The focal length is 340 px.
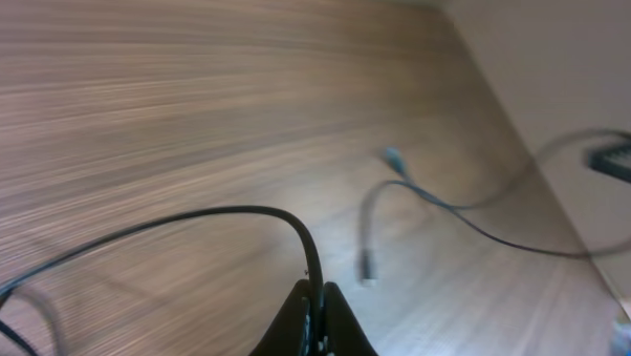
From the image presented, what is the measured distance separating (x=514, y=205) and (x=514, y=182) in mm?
64

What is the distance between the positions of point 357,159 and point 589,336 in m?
0.57

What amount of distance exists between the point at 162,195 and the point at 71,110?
9.7cm

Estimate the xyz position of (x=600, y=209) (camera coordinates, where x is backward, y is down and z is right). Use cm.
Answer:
(-73.4, 7.0, 62.9)

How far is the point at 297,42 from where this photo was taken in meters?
0.46

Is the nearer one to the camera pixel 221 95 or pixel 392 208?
pixel 221 95

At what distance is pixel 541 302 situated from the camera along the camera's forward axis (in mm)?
561

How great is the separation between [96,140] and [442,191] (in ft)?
1.48

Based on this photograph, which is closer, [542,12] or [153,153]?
[153,153]

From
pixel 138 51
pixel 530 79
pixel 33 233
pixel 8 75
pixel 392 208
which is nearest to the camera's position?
pixel 33 233

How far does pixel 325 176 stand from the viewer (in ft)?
1.30

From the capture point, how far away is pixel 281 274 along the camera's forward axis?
12.57 inches

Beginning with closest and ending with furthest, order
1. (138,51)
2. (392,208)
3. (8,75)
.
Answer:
1. (8,75)
2. (138,51)
3. (392,208)

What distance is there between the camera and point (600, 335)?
638mm

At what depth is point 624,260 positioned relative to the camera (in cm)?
72.7

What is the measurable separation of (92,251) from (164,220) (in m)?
0.05

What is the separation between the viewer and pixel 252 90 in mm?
385

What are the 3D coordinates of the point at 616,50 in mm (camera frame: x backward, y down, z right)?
(-651, -248, 590)

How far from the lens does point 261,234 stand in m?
0.32

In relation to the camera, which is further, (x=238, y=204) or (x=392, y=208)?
(x=392, y=208)

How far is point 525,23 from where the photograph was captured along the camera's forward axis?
0.74 metres

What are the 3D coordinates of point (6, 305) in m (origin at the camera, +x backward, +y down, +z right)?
(-0.210, 0.078, -0.190)

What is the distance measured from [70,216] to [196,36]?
226mm
